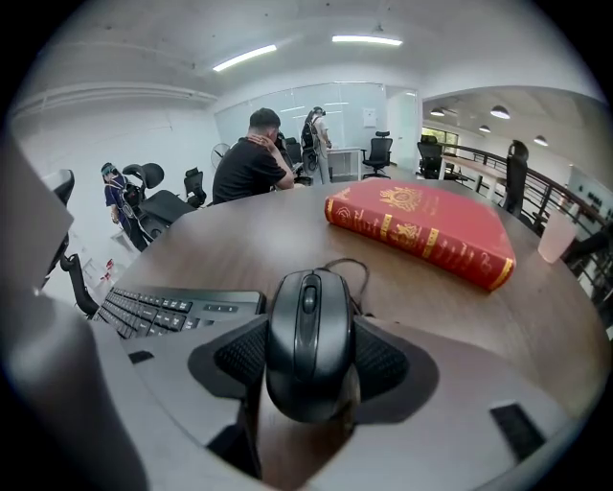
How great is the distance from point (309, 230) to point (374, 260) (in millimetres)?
121

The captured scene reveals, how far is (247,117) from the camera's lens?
281.3 cm

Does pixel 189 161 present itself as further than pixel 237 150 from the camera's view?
Yes

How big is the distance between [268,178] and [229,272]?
0.72 meters

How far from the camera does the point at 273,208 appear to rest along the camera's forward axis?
1.170ft

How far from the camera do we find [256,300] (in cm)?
13.0

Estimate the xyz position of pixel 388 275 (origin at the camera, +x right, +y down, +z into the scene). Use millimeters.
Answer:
(91, 34, 154)

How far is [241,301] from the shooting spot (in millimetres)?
130

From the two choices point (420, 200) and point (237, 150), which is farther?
point (237, 150)

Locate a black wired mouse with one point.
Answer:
(308, 340)

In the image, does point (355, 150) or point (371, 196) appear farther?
point (355, 150)

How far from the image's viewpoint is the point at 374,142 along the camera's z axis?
2.65 m

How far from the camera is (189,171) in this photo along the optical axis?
237.8 cm

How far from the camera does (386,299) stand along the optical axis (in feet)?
0.44

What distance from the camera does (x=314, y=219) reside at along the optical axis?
280mm

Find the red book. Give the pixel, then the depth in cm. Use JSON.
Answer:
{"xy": [421, 230], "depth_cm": 14.5}

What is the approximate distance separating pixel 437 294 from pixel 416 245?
0.204ft

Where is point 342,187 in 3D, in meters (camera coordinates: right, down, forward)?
(0.098, -0.177, 0.411)

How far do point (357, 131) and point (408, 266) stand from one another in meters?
3.97
